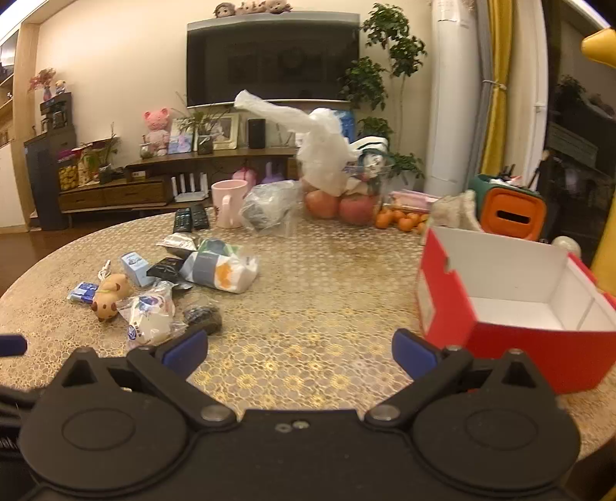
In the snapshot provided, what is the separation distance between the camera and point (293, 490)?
0.036 meters

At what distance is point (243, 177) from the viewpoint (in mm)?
1728

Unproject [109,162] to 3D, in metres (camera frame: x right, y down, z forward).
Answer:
(-1.613, -0.840, 1.889)

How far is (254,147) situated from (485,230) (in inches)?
65.42

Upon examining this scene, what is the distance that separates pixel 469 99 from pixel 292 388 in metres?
1.800

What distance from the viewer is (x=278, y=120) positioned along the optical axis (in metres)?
0.455

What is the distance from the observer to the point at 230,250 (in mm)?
419

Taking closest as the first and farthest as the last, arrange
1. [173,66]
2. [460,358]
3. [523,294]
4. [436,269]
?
[460,358]
[436,269]
[523,294]
[173,66]

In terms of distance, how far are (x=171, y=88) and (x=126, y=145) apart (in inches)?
24.25

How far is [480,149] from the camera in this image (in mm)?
1349

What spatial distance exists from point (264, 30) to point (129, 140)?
134.4 cm

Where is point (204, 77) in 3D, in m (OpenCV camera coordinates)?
(-0.687, -1.299, 1.619)

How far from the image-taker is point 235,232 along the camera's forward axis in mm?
610

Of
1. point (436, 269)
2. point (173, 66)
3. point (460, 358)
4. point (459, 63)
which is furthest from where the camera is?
point (173, 66)

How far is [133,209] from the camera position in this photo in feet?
5.892

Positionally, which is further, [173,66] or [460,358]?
[173,66]

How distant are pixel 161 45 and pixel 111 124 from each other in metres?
0.746

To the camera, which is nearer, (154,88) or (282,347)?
(282,347)

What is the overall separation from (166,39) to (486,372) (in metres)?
2.458

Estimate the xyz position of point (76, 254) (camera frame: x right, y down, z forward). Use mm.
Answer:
(-533, -20, 518)

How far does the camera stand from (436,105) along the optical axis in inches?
56.97

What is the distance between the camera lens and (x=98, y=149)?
176.3cm

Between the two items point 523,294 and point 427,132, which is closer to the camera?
point 523,294
